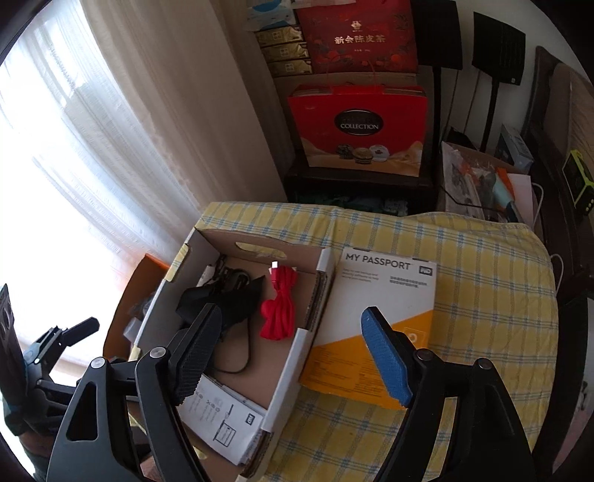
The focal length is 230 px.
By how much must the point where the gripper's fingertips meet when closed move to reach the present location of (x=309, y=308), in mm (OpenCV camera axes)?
(15, 18, 66)

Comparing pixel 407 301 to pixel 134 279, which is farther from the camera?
pixel 134 279

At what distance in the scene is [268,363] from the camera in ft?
0.72

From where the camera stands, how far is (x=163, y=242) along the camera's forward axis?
19.60 inches

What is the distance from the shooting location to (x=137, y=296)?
1.472 ft

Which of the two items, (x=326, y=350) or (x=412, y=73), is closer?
(x=326, y=350)

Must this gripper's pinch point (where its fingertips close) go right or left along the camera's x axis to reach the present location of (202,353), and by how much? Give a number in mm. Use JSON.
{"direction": "left", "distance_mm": 37}

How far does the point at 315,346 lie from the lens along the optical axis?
18.2cm

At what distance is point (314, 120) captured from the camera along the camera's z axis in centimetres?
50.3

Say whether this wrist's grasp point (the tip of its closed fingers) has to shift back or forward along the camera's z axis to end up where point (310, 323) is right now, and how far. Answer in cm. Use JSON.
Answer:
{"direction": "forward", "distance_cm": 5.7}

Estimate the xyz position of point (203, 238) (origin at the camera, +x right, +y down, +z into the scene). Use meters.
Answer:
(-0.116, -0.009, 0.287)

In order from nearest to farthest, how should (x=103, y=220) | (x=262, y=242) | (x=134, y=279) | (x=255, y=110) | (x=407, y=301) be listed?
(x=407, y=301) → (x=262, y=242) → (x=103, y=220) → (x=134, y=279) → (x=255, y=110)

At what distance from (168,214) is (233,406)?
1.360ft

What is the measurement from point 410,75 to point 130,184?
671mm

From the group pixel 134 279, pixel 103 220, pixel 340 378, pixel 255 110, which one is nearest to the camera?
pixel 340 378

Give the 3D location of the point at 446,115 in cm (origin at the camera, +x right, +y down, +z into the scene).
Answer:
(52.3, -44.1, 54.3)

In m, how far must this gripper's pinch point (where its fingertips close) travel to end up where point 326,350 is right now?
0.08

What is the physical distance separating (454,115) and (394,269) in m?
0.87

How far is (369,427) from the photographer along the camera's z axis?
15.9cm

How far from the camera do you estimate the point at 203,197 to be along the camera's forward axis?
1.367 feet

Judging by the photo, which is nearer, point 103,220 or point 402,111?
point 103,220

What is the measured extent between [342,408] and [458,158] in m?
0.64

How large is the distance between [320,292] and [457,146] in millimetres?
614

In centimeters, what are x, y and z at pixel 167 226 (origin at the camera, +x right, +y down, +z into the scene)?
(-29.5, -4.5, 48.7)

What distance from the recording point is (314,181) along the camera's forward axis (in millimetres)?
636

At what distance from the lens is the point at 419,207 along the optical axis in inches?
22.55

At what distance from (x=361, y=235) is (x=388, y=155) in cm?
36.6
